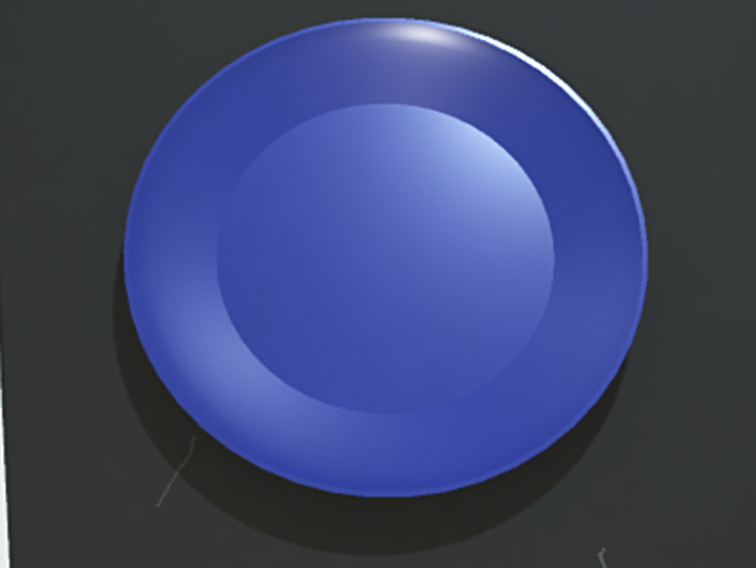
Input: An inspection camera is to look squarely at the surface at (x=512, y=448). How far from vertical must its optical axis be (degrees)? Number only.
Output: 29
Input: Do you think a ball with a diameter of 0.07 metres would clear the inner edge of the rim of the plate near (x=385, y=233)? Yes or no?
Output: yes
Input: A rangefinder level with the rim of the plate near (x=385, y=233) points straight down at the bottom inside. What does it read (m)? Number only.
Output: 0.01
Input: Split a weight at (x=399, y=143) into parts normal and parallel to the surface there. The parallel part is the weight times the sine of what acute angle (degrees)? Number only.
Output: 0
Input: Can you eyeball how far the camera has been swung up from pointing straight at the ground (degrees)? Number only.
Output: 22
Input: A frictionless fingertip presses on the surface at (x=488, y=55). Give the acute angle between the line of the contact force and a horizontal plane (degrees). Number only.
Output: 61
